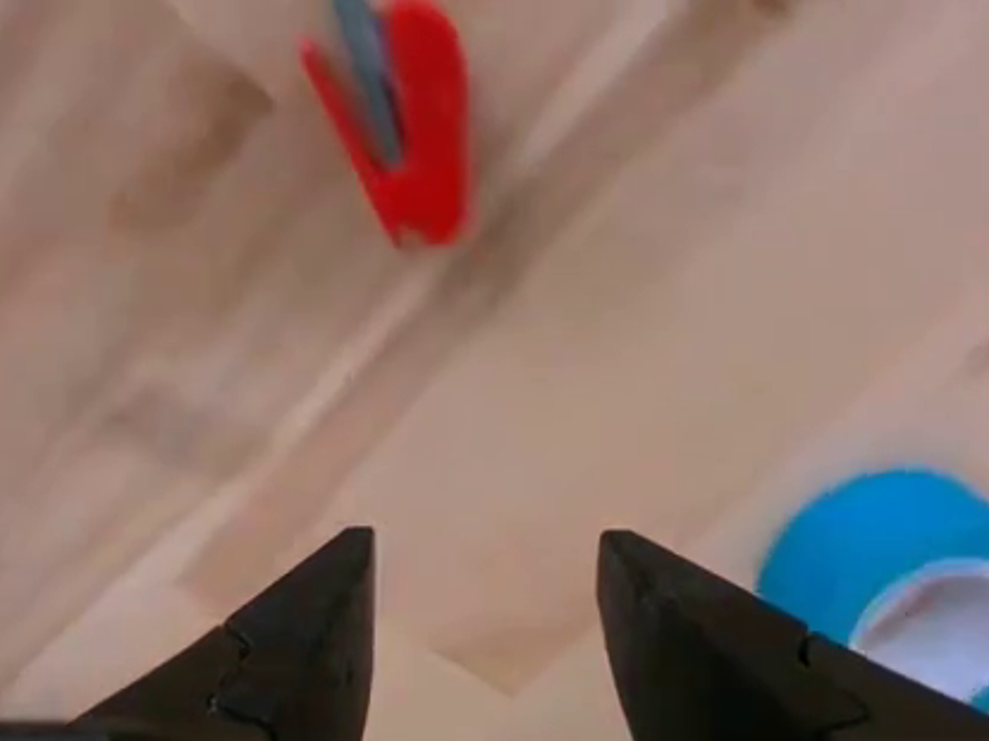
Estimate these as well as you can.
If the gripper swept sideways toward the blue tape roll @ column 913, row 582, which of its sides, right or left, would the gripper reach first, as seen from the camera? left
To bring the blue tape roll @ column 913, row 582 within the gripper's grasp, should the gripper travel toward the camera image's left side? no
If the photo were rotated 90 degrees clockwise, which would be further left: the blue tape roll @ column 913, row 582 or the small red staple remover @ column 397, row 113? the blue tape roll
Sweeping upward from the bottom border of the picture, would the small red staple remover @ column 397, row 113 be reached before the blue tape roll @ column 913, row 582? no
